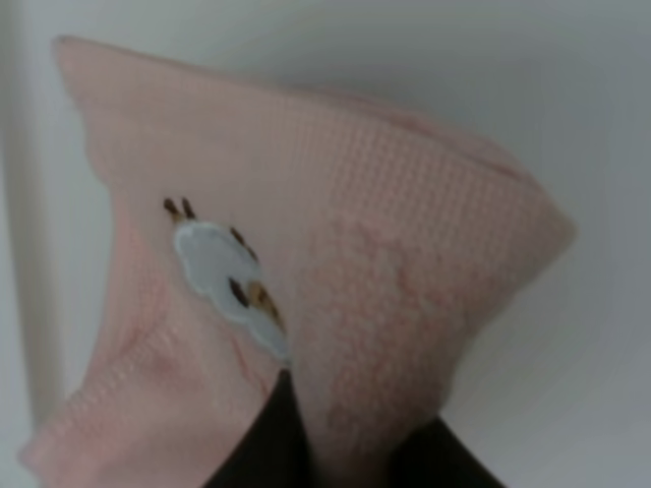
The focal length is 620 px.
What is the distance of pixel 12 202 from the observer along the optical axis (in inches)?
9.41

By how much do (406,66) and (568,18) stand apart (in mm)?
54

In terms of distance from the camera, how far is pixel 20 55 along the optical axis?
0.771 feet

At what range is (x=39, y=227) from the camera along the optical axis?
23.8cm

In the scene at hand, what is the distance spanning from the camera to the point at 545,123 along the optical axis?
20.6cm

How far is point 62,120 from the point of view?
0.232 m

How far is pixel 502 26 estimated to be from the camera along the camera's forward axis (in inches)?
8.15

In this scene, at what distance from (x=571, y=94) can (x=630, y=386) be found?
9.9 centimetres

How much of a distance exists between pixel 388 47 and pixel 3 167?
15.1 centimetres

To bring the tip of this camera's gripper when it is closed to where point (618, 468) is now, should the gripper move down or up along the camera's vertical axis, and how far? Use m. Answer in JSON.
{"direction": "down", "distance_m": 0.045}

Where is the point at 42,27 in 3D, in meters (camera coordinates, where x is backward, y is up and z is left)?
(-0.231, 0.081, 0.106)

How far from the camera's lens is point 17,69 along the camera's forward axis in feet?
0.773

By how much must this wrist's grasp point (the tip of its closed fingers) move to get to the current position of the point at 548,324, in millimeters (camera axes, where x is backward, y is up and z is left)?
(-90, 3, -72)

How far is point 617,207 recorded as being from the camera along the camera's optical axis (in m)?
0.205

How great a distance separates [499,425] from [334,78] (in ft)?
0.436

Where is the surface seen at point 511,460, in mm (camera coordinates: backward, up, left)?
(-215, -74, -63)

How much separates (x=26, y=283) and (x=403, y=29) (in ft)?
0.553

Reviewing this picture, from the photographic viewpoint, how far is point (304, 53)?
0.716 ft

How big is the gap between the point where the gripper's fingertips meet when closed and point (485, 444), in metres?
0.116

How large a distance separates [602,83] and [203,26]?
13.7 centimetres

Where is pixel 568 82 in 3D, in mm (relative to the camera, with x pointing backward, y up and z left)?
(-205, 53, -79)

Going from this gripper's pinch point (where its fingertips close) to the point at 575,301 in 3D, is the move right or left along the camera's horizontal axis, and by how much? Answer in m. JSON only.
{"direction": "right", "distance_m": 0.080}
